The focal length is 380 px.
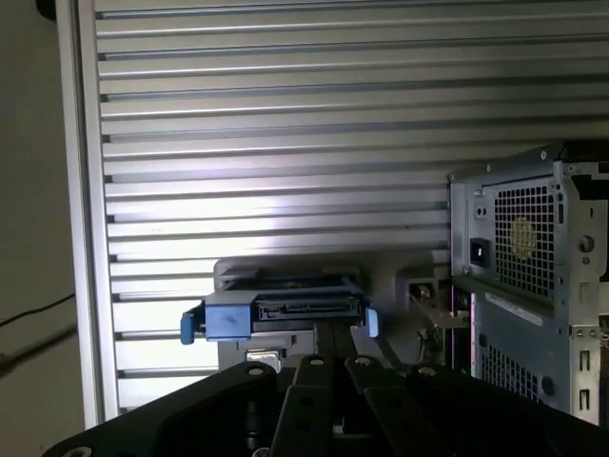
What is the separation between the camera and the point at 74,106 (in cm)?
36.7

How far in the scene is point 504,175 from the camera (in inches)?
11.03

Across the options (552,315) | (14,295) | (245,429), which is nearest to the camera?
(245,429)

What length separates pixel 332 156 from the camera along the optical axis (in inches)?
14.57

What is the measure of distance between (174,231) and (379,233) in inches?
8.01

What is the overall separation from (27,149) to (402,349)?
1.198 metres

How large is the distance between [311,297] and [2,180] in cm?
123.7

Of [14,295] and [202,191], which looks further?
[14,295]

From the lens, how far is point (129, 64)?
368 mm

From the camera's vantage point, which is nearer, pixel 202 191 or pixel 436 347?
pixel 436 347

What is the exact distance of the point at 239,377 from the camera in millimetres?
109

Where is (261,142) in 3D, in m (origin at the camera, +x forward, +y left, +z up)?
(0.370, 0.043, 0.089)

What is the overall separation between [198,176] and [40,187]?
970 millimetres

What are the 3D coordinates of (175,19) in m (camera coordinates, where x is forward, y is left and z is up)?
(0.366, 0.127, 0.210)

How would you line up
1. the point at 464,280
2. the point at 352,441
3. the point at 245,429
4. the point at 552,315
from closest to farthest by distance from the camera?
the point at 352,441, the point at 245,429, the point at 552,315, the point at 464,280

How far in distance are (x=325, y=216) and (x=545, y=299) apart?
7.78 inches

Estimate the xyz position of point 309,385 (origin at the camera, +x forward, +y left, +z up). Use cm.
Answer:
(10.3, -0.1, -4.2)

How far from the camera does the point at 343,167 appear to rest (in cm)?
37.1

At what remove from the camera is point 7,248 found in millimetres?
1084

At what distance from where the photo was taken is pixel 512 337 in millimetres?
262

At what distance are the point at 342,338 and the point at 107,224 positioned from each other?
0.313 metres

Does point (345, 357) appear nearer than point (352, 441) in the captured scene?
No

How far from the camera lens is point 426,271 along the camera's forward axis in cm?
37.5
